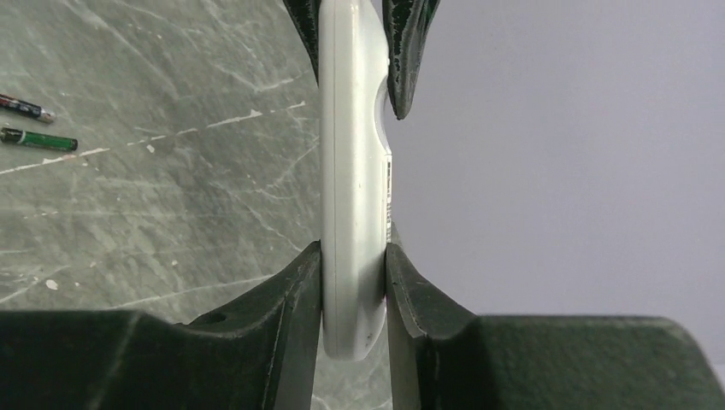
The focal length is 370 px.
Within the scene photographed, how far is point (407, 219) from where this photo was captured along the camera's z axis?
78.5cm

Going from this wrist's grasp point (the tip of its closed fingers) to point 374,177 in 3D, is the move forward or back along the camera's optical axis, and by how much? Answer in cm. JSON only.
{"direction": "back", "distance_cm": 2.3}

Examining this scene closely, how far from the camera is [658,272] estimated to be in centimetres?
63.2

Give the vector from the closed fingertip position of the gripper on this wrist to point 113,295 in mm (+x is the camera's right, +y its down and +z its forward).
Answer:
(-201, 56, 147)

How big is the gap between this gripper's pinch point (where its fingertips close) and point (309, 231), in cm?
39.6

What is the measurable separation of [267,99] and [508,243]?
1.674 ft

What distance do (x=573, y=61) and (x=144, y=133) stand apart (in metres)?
0.60

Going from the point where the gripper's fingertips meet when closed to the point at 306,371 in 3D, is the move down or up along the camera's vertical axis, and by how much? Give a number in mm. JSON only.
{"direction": "down", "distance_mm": 27}

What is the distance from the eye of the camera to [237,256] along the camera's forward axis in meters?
0.41

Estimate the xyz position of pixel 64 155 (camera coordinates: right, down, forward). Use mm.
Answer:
(-239, -38, 288)

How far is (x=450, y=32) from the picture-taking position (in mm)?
631

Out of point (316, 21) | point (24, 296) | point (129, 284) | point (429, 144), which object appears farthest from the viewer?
point (429, 144)

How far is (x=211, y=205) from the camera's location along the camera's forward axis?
1.309 feet

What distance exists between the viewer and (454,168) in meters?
0.71

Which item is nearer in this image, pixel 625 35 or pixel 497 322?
pixel 497 322

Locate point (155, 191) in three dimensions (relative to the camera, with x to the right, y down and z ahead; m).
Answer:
(-0.201, -0.011, 0.347)

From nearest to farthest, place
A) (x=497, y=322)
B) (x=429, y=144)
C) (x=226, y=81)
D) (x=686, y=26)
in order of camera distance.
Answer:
(x=497, y=322) < (x=226, y=81) < (x=686, y=26) < (x=429, y=144)

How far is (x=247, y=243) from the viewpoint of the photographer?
431mm

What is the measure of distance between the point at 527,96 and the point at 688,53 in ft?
0.71

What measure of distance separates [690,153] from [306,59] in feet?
2.05

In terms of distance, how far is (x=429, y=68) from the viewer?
66.5cm

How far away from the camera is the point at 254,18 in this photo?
1.741ft

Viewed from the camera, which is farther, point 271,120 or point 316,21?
point 271,120

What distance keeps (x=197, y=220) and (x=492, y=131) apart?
50.7 centimetres

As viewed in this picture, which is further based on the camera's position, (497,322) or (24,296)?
(24,296)

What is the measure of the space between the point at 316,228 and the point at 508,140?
0.37 meters

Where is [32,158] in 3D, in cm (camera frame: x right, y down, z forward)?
(-24.8, -3.3, 26.9)
